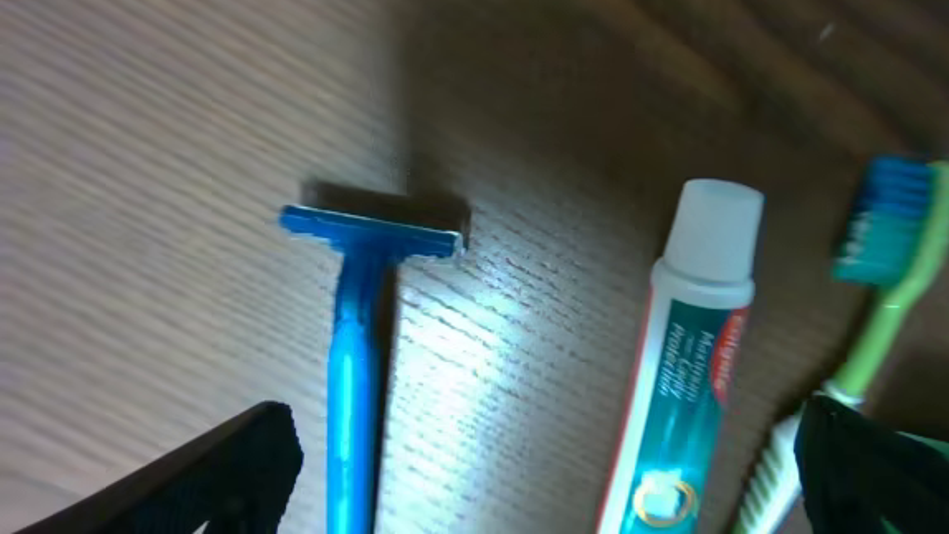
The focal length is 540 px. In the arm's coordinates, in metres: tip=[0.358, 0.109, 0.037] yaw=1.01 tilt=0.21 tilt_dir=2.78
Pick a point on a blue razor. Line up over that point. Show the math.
Blue razor: at (376, 243)
Going straight down, the gripper lands at: (536, 326)
Error right in the picture ≈ -0.037 m
Error up in the picture ≈ 0.024 m
Picture right, in the arm's axes = (cos(yaw), sin(yaw)) = (cos(1.01), sin(1.01)) = (0.532, 0.847)
Picture up, in the arm's axes = (-sin(yaw), cos(yaw)) = (-0.847, 0.532)
Move = error right × picture right + error up × picture up = -0.037 × (0.532, 0.847) + 0.024 × (-0.847, 0.532) = (-0.040, -0.019) m
Goal = tip + move = (0.358, 0.109) + (-0.040, -0.019) = (0.318, 0.090) m
Distance to move = √((-0.040)² + (-0.019)²) = 0.044 m
Lined up to begin with (within 0.02 m)? 0.044 ≥ 0.02, so no
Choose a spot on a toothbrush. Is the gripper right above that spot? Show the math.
Toothbrush: at (913, 194)
Going straight down, the gripper lands at: (536, 326)
Error right in the picture ≈ 0.084 m
Error up in the picture ≈ 0.037 m
Picture right, in the arm's axes = (cos(yaw), sin(yaw)) = (cos(1.01), sin(1.01)) = (0.532, 0.847)
Picture up, in the arm's axes = (-sin(yaw), cos(yaw)) = (-0.847, 0.532)
Move = error right × picture right + error up × picture up = 0.084 × (0.532, 0.847) + 0.037 × (-0.847, 0.532) = (0.013, 0.091) m
Goal = tip + move = (0.358, 0.109) + (0.013, 0.091) = (0.371, 0.200) m
Distance to move = √(0.013² + 0.091²) = 0.092 m
Lined up (within 0.02 m)? 0.092 ≥ 0.02, so no
